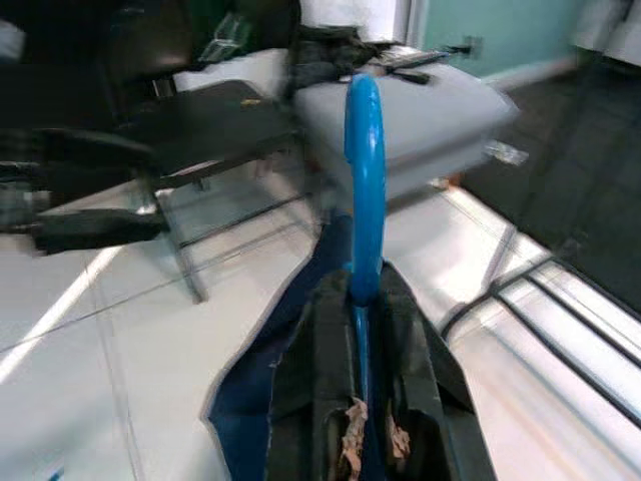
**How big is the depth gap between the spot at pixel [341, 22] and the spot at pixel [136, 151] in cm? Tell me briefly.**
87.9 centimeters farther.

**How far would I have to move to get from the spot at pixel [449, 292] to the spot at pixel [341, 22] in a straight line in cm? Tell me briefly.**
Just about 82.8 centimeters.

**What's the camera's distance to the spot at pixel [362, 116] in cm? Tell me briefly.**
Around 8.7 centimeters.

